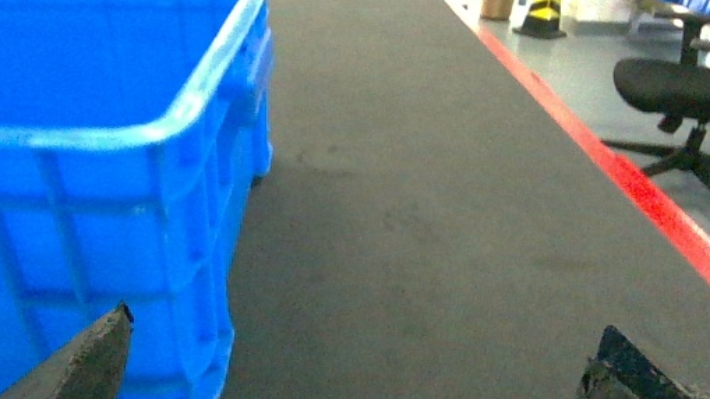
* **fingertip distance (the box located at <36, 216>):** 0.164 m
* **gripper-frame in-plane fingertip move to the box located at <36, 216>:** 0.113 m left, then 0.045 m down
